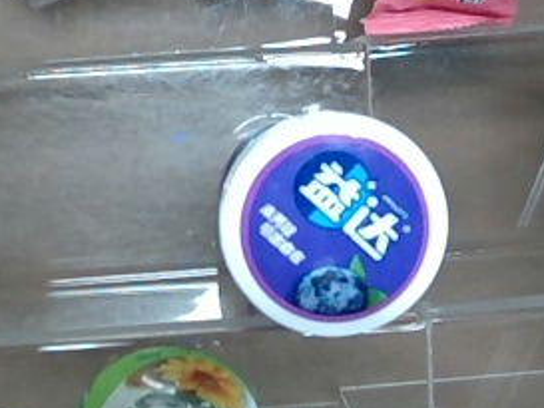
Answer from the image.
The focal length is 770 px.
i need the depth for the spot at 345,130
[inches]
7.2 in.

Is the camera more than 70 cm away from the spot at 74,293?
No.

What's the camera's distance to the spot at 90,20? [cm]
33.9 cm.

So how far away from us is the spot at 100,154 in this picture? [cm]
34.3 cm.

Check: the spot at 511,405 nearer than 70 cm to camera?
Yes.

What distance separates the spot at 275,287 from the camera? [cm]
18.5 cm.

